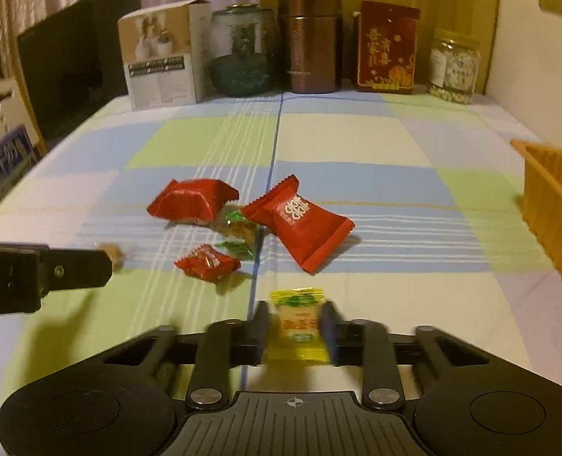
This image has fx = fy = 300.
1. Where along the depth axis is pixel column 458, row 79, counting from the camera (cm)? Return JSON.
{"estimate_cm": 43.5}
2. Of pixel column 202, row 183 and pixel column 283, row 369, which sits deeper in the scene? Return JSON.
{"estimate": "pixel column 202, row 183"}
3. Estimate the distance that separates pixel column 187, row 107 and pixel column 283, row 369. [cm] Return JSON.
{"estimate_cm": 45.3}
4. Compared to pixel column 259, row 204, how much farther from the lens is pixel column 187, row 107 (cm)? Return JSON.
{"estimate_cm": 24.7}
